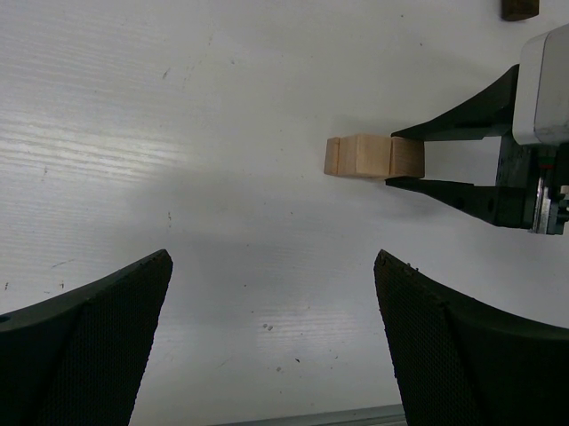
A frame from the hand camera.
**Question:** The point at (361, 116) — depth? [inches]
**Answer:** 11.9

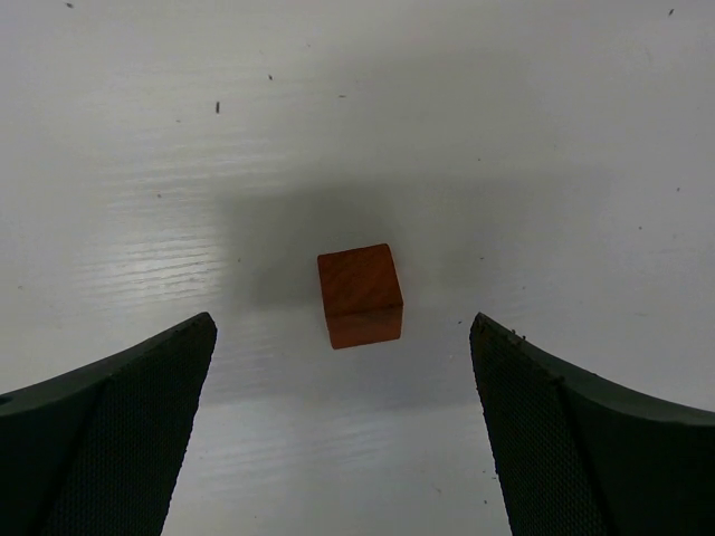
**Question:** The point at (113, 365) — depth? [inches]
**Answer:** 3.9

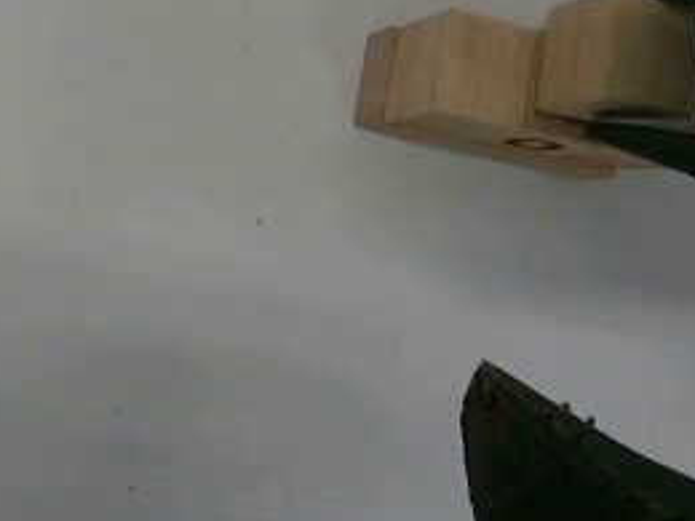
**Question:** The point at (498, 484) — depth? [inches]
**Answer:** 5.4

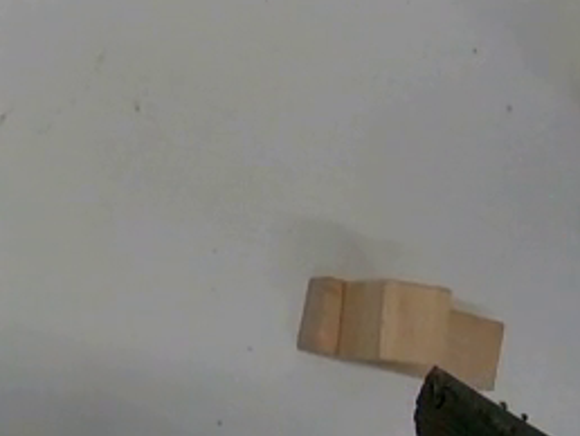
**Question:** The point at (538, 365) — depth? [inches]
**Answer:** 16.2

